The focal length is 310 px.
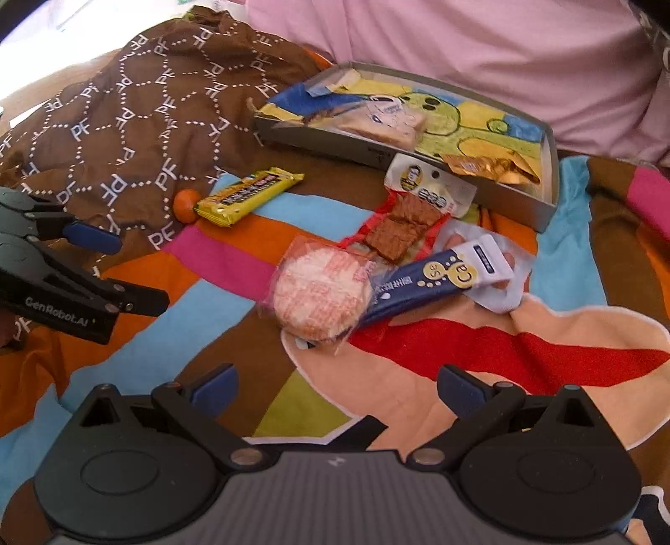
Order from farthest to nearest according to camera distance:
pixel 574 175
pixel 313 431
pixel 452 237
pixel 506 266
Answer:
pixel 574 175, pixel 452 237, pixel 506 266, pixel 313 431

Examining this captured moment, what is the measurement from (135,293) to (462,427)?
0.172 metres

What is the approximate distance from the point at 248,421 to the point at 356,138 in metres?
0.257

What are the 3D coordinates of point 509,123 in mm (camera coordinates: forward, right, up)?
(356, 250, 247)

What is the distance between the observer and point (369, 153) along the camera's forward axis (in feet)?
0.931

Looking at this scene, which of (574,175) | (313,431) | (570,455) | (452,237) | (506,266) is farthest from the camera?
(574,175)

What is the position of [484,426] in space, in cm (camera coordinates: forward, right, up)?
(6.5, 3.6, -3.3)

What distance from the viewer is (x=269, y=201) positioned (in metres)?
0.287

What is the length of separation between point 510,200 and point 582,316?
0.119 m

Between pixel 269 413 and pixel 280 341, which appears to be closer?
pixel 269 413

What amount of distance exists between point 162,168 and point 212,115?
0.318 feet

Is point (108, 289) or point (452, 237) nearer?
point (108, 289)

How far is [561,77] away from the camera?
11.23 inches

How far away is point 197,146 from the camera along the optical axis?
0.300 metres

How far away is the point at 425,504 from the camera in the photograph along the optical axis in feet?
0.141

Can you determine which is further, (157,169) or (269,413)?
(157,169)

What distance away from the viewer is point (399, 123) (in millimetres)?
291

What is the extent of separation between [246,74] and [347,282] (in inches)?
13.86

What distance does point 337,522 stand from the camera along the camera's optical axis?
0.040 meters

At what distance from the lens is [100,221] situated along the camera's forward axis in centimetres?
24.6

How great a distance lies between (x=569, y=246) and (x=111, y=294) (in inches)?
14.20

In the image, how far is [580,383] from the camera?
0.148m

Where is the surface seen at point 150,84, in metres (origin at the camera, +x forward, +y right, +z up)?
(0.313, -0.271, 0.301)
